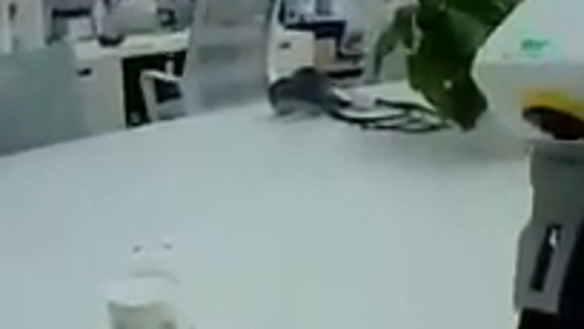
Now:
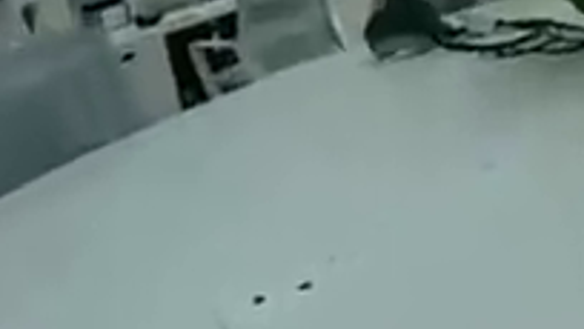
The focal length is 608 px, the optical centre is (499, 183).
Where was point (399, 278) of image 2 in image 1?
[220, 252]
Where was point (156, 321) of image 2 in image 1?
[74, 254]
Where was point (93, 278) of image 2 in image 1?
[37, 227]
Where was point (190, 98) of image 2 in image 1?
[135, 119]
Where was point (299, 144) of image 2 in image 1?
[194, 169]
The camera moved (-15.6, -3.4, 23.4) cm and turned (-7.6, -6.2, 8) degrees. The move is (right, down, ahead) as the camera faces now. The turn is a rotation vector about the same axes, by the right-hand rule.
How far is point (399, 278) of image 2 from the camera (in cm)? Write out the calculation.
In image 1: (220, 252)
Lens distortion: too large to triangulate
Estimated depth ≈ 39.1 cm
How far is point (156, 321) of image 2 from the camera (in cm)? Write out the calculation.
In image 1: (74, 254)
Lens distortion: too large to triangulate
Estimated depth ≈ 36.8 cm
